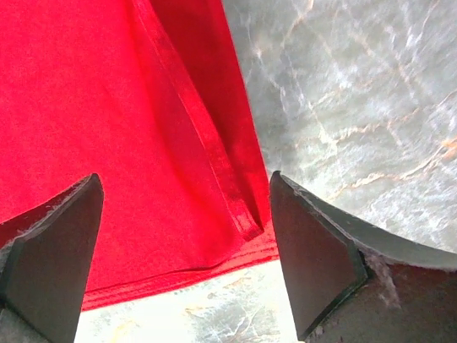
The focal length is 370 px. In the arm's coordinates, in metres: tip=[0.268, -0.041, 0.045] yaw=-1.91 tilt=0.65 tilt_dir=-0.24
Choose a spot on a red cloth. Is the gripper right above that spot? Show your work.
Red cloth: at (35, 64)
Spot straight below the gripper: (192, 155)
Error right in the image ≈ -0.079 m
Error up in the image ≈ 0.045 m
Image right, in the arm's axes = (cos(yaw), sin(yaw)) = (cos(-1.91), sin(-1.91)) = (-0.333, -0.943)
Image up, in the arm's axes = (-sin(yaw), cos(yaw)) = (0.943, -0.333)
Move = error right · image right + error up · image up = -0.079 · (-0.333, -0.943) + 0.045 · (0.943, -0.333) = (0.069, 0.060) m
New position = tip + move = (0.268, -0.041) + (0.069, 0.060) = (0.337, 0.019) m
Distance to move = √(0.069² + 0.060²) = 0.091 m
Lined up (within 0.02 m)? 0.091 ≥ 0.02, so no
